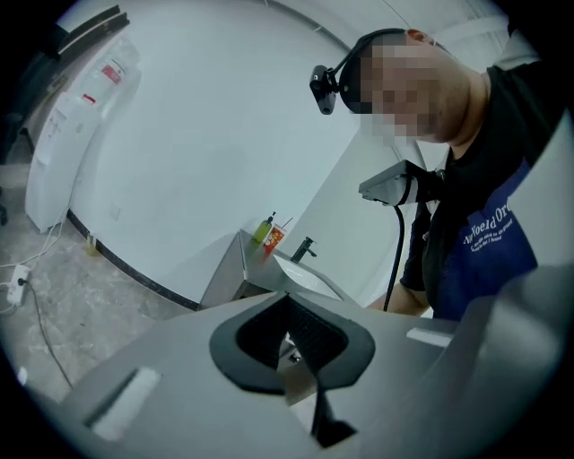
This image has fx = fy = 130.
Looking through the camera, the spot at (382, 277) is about 153 centimetres away.
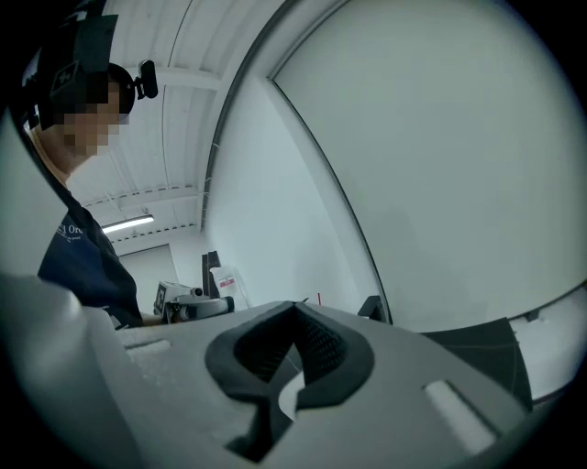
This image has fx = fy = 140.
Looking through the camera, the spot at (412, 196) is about 41 centimetres away.
